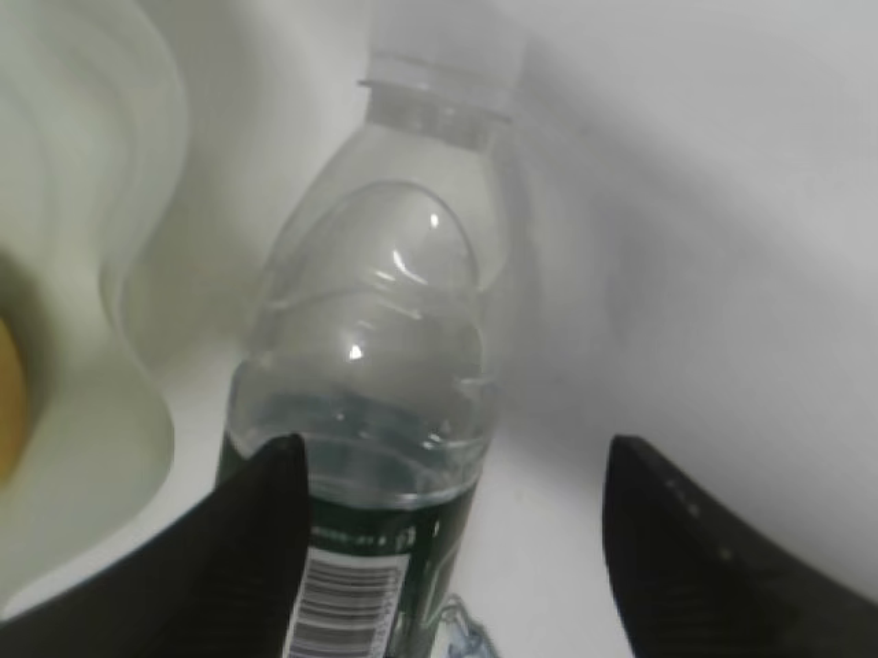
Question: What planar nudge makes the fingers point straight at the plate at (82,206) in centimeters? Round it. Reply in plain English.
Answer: Before approaching the plate at (82,206), the arm must first move 9 cm left and 3 cm up.

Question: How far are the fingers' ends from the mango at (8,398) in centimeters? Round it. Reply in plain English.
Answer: Right now, the mango at (8,398) is 12 cm from the gripper tips.

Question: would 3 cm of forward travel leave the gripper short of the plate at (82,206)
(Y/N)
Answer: Y

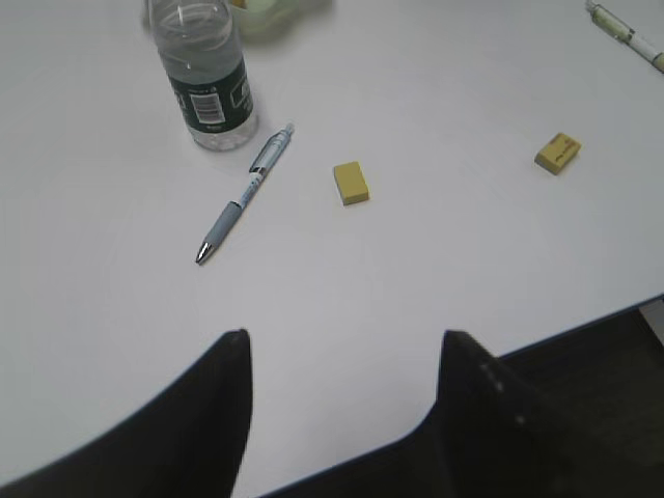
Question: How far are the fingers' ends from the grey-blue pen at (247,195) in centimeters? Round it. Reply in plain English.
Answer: Right now, the grey-blue pen at (247,195) is 30 cm from the gripper tips.

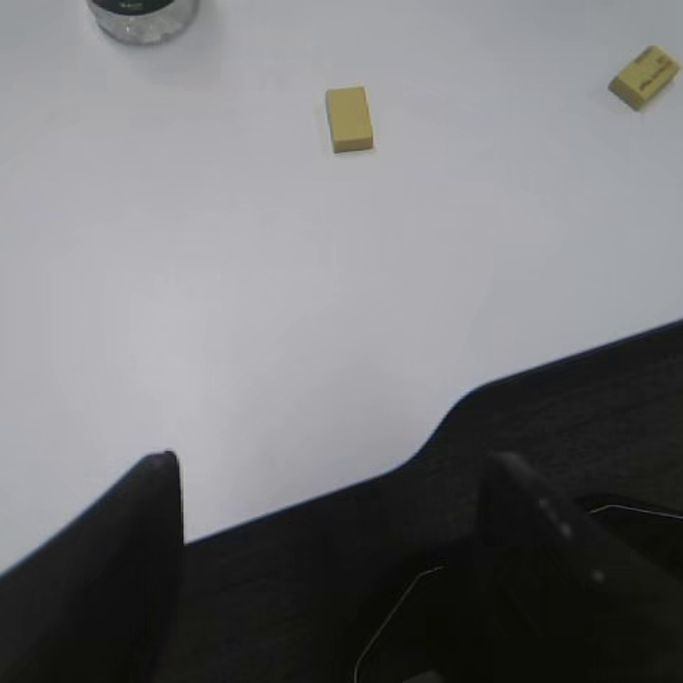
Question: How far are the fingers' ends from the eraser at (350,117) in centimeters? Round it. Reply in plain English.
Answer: Right now, the eraser at (350,117) is 29 cm from the gripper tips.

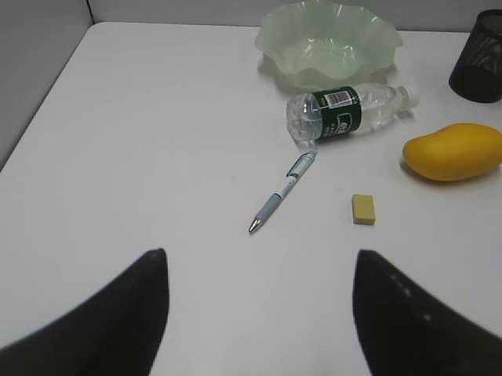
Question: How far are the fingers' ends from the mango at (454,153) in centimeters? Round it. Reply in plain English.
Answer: Right now, the mango at (454,153) is 38 cm from the gripper tips.

